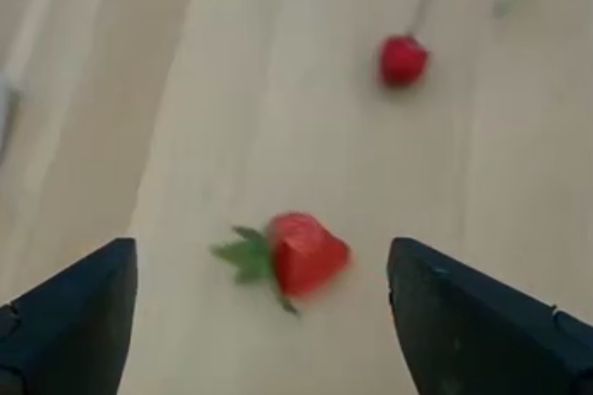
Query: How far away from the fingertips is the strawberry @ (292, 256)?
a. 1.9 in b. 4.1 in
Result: b
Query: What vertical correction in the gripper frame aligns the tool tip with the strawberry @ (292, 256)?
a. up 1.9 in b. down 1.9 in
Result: b
